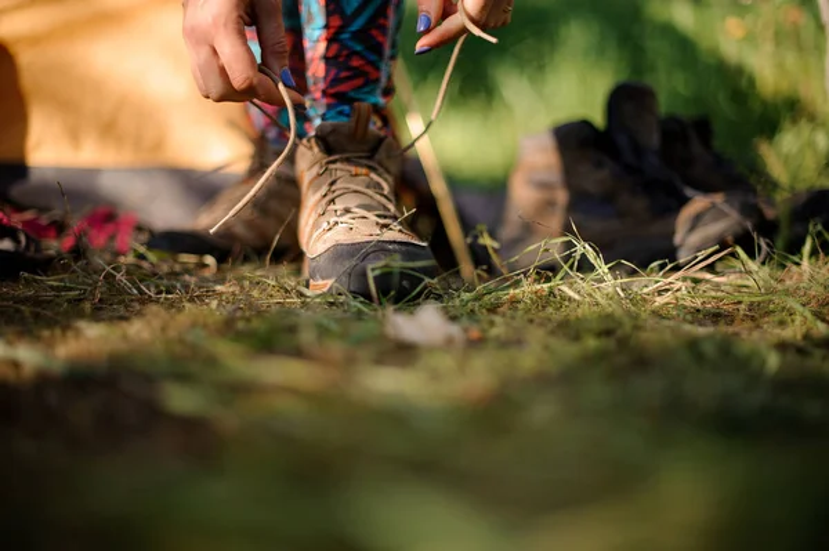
Which is closer: the boot pair on ground at column 627, row 191, the fallen leaf at column 424, row 329?
=> The fallen leaf is in front.
Distance of the dry stick at column 434, row 176 from the lens?
=> The depth is 1.28 m.
Could you figure out which of the brown hiking boot at column 357, row 214 and the spot at pixel column 65, row 42 is farther away?
=> Farther: the spot at pixel column 65, row 42
Q: distance between the dry stick at column 434, row 176 and the fallen leaf at column 424, row 329?
=> Close to 0.58 m.
From the camera, how far is the spot at pixel column 203, row 39?
=> It's roughly 0.86 m from the lens.
Range to the spot at pixel column 13, row 185?
=> Estimated at 1.31 m.
Say the depth of the spot at pixel column 24, row 26.
=> That's 1.29 m.
